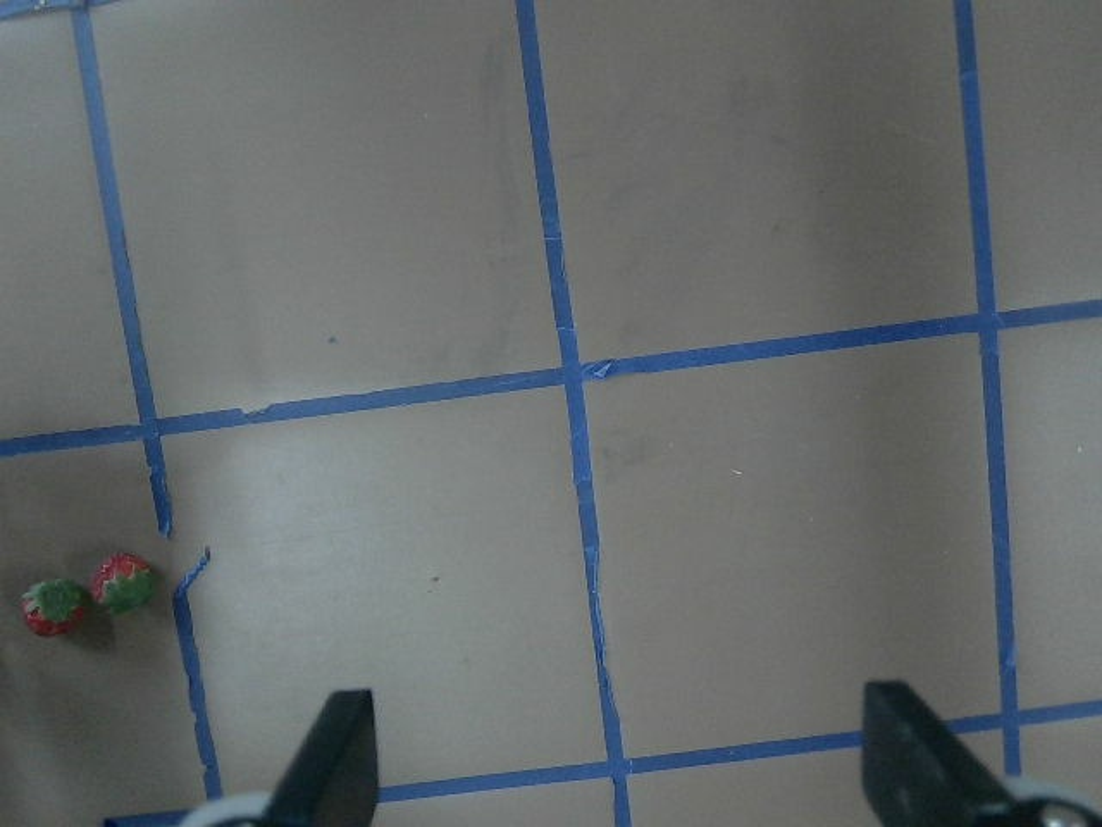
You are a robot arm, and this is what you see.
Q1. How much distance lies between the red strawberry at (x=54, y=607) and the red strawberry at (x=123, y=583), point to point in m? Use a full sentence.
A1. The 3D distance between the red strawberry at (x=54, y=607) and the red strawberry at (x=123, y=583) comes to 0.044 m.

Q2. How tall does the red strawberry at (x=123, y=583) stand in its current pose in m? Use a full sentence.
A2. As it sits, the red strawberry at (x=123, y=583) is 0.033 m tall.

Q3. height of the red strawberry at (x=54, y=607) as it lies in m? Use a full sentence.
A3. As it sits, the red strawberry at (x=54, y=607) is 0.031 m tall.

